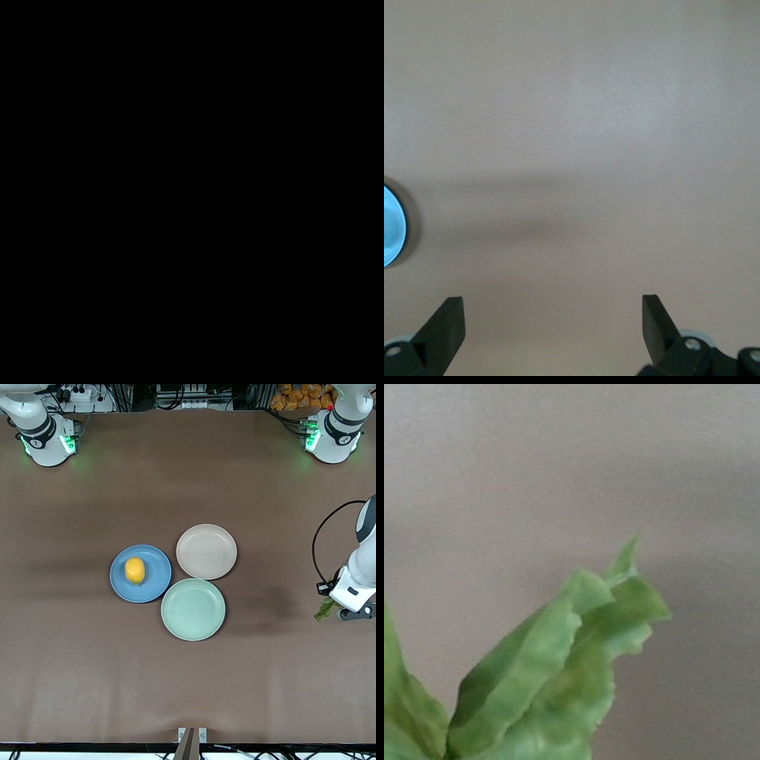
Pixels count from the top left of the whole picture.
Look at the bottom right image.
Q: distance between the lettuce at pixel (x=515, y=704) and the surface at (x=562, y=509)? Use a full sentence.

From the lettuce at pixel (x=515, y=704) to the surface at (x=562, y=509) it is 18.2cm.

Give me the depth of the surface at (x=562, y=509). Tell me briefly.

The surface at (x=562, y=509) is at a depth of 31.0cm.

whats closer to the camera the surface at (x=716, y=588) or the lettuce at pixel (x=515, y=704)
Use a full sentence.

Of the surface at (x=716, y=588) and the lettuce at pixel (x=515, y=704), the camera is closer to the lettuce at pixel (x=515, y=704).

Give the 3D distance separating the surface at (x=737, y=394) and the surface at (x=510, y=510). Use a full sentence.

The vector from the surface at (x=737, y=394) to the surface at (x=510, y=510) has a length of 11.5cm.

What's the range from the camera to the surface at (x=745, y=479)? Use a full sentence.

The surface at (x=745, y=479) has a depth from the camera of 31.2cm.

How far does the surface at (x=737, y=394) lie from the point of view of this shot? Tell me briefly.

The depth of the surface at (x=737, y=394) is 30.4cm.

